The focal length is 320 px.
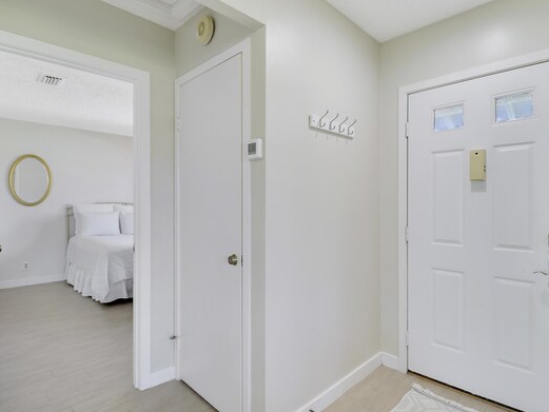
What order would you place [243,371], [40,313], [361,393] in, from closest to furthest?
[243,371]
[361,393]
[40,313]

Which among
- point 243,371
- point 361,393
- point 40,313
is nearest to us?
point 243,371

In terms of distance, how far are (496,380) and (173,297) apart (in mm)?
2242

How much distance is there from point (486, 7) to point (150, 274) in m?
2.88

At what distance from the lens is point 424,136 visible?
2.31 meters

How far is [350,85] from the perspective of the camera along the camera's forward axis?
7.40 feet

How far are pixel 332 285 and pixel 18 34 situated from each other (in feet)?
7.64

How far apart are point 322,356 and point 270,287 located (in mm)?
689

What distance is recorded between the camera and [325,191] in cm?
207

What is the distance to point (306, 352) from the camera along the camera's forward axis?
1.94 meters

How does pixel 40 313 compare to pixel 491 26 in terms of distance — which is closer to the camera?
pixel 491 26

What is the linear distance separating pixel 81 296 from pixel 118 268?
33.1 inches

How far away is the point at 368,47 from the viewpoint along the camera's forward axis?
7.96 feet

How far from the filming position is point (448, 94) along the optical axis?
2.19 meters

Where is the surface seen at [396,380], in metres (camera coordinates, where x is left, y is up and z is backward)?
(-0.89, -1.26, -2.33)

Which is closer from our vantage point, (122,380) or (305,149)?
(305,149)

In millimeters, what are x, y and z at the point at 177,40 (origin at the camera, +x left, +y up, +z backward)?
(724, 1244, -2420)

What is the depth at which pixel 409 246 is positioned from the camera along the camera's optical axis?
2.41 meters

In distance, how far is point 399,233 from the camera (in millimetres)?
2454

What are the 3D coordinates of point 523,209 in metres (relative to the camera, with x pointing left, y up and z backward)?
(-1.52, -0.02, -1.91)

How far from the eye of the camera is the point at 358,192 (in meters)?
2.35

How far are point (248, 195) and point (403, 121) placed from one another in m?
1.41

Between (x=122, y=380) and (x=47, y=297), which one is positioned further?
(x=47, y=297)
